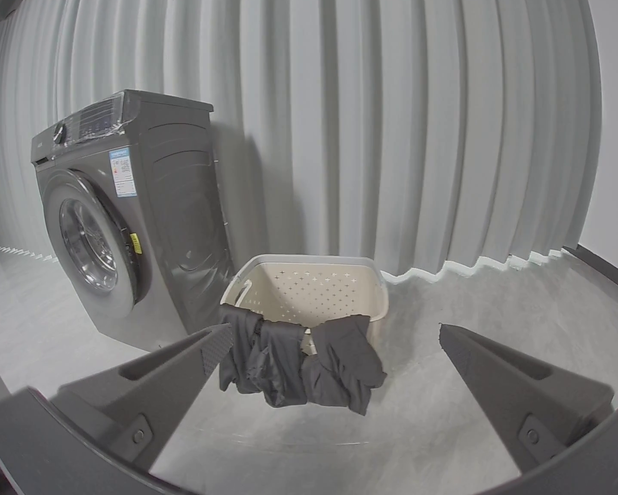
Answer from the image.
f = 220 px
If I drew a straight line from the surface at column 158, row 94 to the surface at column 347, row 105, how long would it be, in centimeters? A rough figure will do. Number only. 69
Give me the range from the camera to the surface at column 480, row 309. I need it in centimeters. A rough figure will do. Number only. 82
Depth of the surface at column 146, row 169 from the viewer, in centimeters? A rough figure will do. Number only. 45
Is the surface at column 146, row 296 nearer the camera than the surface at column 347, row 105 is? yes
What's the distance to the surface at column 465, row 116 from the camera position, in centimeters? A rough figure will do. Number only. 75
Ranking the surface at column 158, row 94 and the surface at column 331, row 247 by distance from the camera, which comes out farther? surface at column 331, row 247
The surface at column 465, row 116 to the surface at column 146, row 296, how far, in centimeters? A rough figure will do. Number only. 139
